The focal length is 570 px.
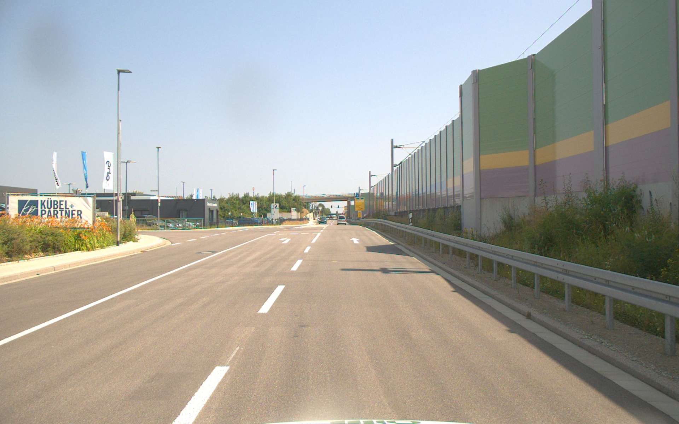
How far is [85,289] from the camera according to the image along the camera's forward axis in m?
12.3

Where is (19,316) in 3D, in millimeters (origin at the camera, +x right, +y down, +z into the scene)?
(-5101, 1615, 8951)

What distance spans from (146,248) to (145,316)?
1798cm

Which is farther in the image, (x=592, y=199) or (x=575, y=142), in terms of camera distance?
(x=575, y=142)

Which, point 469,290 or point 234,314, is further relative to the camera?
point 469,290

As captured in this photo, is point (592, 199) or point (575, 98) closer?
point (592, 199)

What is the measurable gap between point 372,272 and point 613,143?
21.5ft

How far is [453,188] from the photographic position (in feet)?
106

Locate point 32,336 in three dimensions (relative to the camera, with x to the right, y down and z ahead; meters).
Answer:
(-4.07, 1.59, 7.43)

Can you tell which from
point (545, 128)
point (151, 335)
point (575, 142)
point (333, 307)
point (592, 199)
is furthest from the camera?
point (545, 128)

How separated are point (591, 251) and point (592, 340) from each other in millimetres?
3835

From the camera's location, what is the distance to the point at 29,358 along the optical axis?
627cm

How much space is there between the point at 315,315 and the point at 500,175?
1366cm

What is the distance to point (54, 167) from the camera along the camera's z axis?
193 feet

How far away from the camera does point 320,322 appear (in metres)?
8.03

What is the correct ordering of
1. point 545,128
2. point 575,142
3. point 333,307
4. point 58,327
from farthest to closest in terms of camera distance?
point 545,128, point 575,142, point 333,307, point 58,327

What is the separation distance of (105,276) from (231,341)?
30.7 feet

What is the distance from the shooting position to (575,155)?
52.7 feet

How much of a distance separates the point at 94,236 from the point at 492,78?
16.8 meters

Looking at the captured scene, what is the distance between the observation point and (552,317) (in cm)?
826

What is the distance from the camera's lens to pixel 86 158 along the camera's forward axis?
193 feet

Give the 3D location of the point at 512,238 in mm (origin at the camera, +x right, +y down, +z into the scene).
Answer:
(5392, 926, 18399)

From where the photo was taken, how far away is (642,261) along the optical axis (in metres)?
9.54
